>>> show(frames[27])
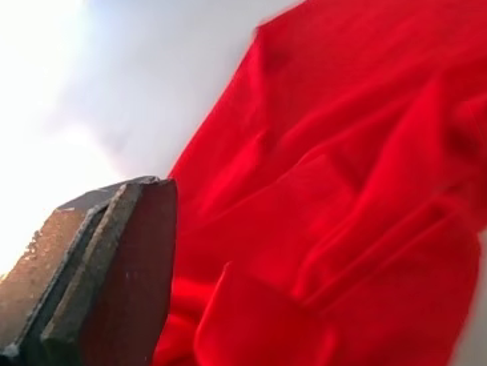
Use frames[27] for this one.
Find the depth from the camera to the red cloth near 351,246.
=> 148 mm
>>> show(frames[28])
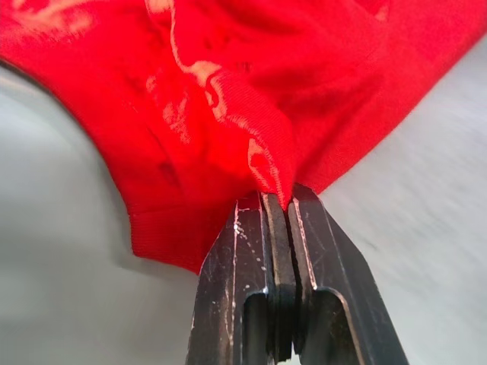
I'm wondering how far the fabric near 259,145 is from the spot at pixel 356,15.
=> 83 mm
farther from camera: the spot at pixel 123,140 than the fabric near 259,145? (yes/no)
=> yes
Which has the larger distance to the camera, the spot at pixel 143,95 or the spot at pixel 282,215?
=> the spot at pixel 143,95
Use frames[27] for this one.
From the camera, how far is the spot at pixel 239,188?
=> 187 mm
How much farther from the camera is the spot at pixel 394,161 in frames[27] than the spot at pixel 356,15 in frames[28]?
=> 40 mm
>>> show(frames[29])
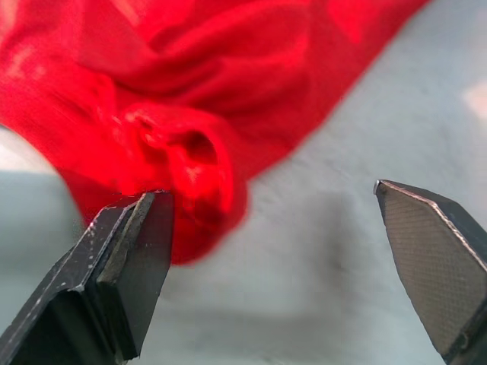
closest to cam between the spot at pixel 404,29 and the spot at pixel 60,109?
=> the spot at pixel 60,109
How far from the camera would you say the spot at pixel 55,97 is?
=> 92 mm
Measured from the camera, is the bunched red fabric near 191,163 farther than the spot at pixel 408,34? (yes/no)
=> no
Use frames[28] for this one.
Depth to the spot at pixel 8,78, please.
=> 111 mm
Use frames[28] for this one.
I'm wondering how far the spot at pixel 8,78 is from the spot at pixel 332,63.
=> 123 mm
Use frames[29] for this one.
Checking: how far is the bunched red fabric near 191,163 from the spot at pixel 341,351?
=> 84 mm
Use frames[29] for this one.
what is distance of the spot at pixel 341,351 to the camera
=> 105 mm
